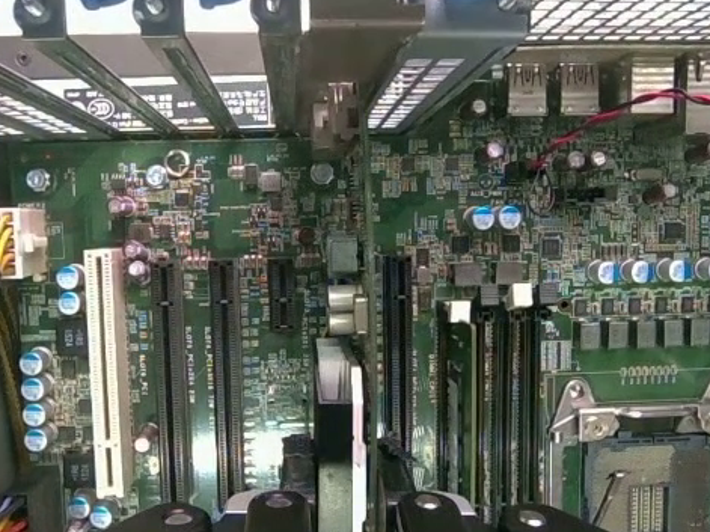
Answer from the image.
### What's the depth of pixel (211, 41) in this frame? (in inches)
About 4.3 inches.

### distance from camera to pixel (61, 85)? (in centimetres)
The depth is 13.2 centimetres.

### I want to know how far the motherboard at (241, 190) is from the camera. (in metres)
The camera is 0.210 metres from the motherboard at (241, 190).

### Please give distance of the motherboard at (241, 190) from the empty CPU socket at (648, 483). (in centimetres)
Straight line: 18.7 centimetres.

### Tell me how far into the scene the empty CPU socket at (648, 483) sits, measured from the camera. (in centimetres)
Estimated at 23.0 centimetres.

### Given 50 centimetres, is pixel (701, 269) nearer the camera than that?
Yes

